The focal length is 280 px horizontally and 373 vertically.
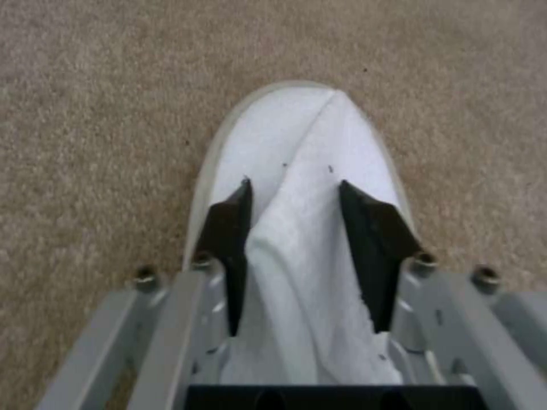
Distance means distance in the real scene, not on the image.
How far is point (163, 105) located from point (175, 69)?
3.3cm

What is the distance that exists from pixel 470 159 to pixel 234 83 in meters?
0.190

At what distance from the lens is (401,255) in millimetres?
82

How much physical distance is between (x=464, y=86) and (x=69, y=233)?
33.9 cm

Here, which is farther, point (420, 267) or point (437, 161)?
point (437, 161)

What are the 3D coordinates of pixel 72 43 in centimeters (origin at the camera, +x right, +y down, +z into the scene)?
(-14.4, -8.4, 19.5)

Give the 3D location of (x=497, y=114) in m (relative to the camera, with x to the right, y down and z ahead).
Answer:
(0.212, -0.062, 0.258)

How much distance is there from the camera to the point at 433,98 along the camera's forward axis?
9.97 inches

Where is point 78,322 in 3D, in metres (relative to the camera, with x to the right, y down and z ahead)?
(-0.079, 0.037, 0.110)

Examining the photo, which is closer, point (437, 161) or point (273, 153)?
point (273, 153)

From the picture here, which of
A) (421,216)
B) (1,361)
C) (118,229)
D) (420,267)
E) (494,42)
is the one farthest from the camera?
(494,42)

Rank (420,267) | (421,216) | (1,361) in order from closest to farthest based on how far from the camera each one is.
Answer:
1. (420,267)
2. (1,361)
3. (421,216)

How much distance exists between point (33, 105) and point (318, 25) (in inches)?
9.57

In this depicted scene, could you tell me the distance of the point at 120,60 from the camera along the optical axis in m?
0.196

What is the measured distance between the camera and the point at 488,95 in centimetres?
27.5

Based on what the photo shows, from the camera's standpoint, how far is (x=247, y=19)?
0.858ft

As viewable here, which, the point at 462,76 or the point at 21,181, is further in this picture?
the point at 462,76

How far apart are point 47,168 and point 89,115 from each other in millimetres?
34

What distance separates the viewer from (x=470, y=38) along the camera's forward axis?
1.137ft

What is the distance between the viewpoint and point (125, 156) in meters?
0.157

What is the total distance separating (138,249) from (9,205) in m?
0.064

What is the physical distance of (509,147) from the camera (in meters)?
0.232

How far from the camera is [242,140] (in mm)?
154
